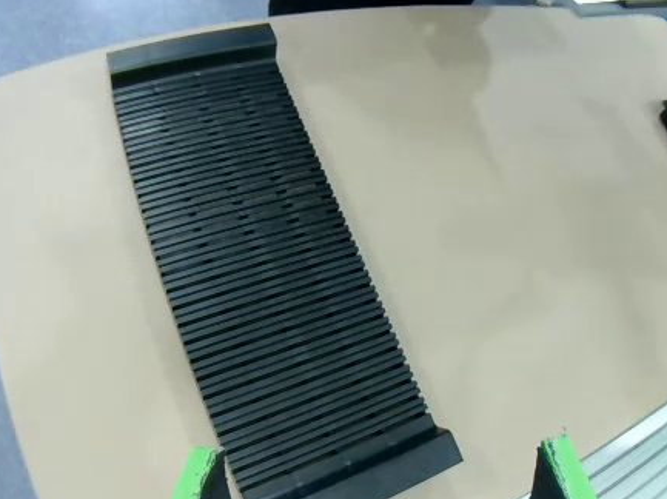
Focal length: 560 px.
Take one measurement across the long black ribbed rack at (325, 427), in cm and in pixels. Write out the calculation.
Actual size ≈ 17.3 cm
Edges: (173, 310), (348, 233)
Size in pixels = sqrt((348 - 173)^2 + (310 - 233)^2) = 191 px
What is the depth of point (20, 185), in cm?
44.2
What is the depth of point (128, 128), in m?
0.48
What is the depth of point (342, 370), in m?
0.47
